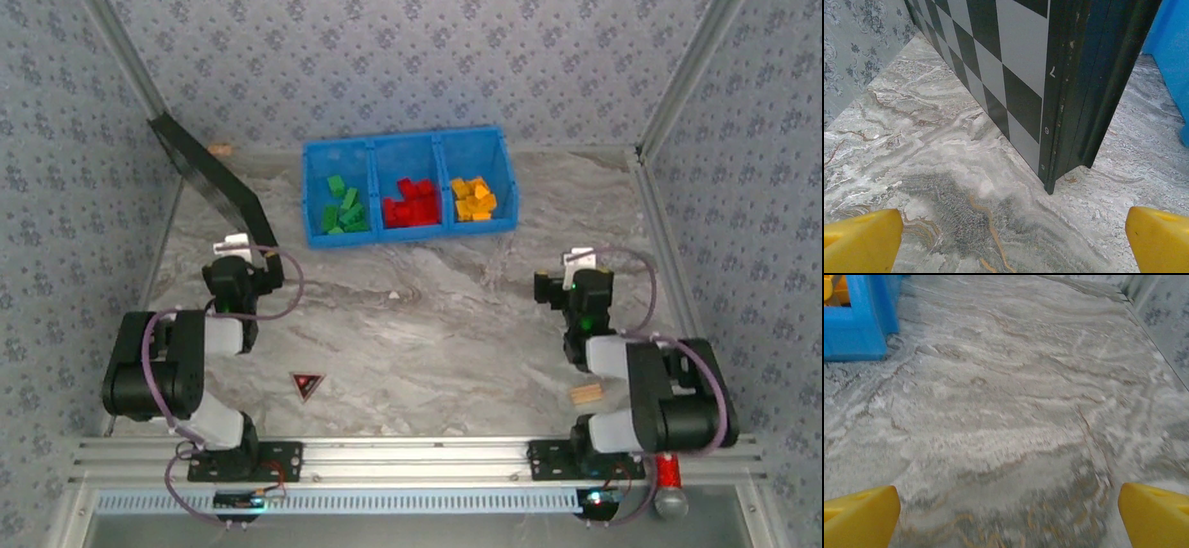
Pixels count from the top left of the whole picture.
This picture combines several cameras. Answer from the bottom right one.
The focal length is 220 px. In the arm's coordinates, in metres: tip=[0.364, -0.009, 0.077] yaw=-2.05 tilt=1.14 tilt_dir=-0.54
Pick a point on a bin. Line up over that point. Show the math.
Bin: pixel (858, 326)
Going straight down, the gripper lands at: (997, 528)
Offset right in the image ≈ -0.110 m
Offset up in the image ≈ 0.121 m
Image right, in the arm's axes = (cos(yaw), sin(yaw)) = (cos(-2.05), sin(-2.05)) = (-0.461, -0.887)
Image up, in the arm's axes = (-sin(yaw), cos(yaw)) = (0.887, -0.461)
Move = offset right × image right + offset up × image up = -0.110 × (-0.461, -0.887) + 0.121 × (0.887, -0.461) = (0.158, 0.042) m
Target = tip + move = (0.364, -0.009) + (0.158, 0.042) = (0.522, 0.033) m
Distance to move = √(0.158² + 0.042²) = 0.163 m
Lined up to begin with (within 0.02 m)? 0.163 ≥ 0.02, so no
